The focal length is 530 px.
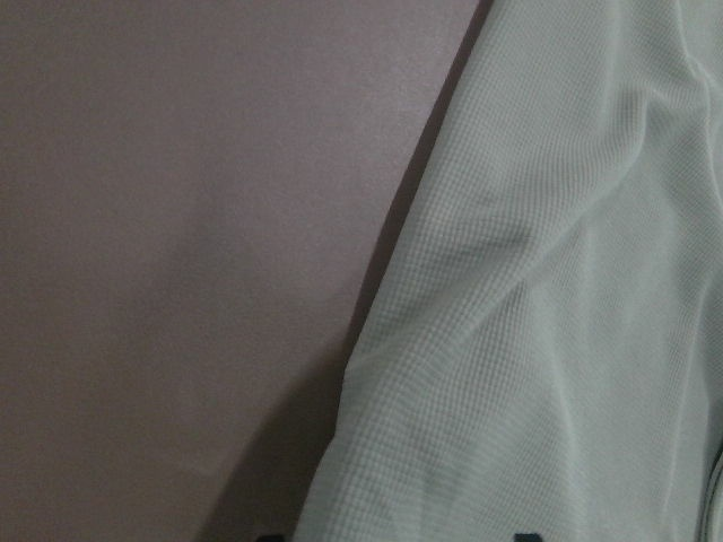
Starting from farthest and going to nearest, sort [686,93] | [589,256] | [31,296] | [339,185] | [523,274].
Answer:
[686,93]
[589,256]
[523,274]
[339,185]
[31,296]

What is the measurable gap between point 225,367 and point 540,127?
0.532 ft

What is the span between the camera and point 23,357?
125 mm

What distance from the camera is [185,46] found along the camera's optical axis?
0.480 feet

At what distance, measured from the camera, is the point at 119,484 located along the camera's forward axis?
135mm

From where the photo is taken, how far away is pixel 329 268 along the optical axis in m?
0.168

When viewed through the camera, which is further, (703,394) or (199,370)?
(703,394)

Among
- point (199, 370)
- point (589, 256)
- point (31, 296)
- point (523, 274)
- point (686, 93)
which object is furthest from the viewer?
point (686, 93)

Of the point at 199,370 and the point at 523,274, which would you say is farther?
the point at 523,274

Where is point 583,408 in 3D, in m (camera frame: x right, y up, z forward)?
(0.098, -0.059, 0.233)

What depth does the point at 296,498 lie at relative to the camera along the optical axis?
161mm

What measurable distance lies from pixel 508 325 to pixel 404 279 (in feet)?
0.155

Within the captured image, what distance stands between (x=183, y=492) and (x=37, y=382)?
0.157 ft

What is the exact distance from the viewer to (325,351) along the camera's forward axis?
16.7cm

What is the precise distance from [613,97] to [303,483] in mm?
221

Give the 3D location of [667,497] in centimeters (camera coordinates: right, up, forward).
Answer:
(15.5, -11.4, 26.6)

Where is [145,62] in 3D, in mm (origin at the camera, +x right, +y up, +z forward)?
(-58, 57, 141)

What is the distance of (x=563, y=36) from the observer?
232 mm

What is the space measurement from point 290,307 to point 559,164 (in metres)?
0.139

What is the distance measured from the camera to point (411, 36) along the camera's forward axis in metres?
0.188

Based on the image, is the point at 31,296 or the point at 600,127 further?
the point at 600,127

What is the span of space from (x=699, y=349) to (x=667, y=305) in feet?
0.136

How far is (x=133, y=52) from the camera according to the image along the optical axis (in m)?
0.139
